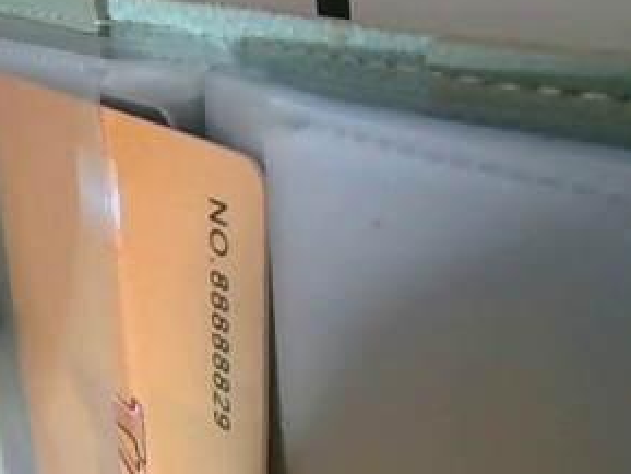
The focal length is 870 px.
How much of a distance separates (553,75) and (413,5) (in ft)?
0.052

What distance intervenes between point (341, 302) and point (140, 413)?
0.124ft

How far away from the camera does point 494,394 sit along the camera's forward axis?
6.7 centimetres

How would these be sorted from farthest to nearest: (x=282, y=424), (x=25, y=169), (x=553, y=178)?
(x=25, y=169), (x=282, y=424), (x=553, y=178)

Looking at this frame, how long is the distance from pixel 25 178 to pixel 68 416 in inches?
1.32

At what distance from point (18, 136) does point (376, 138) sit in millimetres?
57

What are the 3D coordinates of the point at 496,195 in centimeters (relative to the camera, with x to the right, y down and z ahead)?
(1.3, -0.3, 6.3)

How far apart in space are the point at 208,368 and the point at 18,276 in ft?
0.142

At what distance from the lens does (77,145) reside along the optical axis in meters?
0.096

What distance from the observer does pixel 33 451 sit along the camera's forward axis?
0.426 feet

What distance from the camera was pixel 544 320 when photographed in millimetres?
63

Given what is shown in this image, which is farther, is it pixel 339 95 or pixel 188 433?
pixel 188 433

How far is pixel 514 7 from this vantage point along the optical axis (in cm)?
6.9

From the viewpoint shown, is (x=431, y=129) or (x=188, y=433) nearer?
(x=431, y=129)

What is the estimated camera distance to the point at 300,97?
7.2 cm

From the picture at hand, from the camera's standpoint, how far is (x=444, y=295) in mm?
68

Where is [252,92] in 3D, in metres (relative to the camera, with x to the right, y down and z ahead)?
(-0.006, -0.012, 0.075)

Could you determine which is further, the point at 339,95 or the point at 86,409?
the point at 86,409

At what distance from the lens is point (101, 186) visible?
3.70 inches

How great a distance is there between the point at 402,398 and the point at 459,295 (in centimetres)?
1.2

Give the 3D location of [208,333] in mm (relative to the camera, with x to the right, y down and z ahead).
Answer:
(-11, 10, 87)

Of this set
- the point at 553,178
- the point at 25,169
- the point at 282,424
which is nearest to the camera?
the point at 553,178

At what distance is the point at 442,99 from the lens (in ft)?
0.219
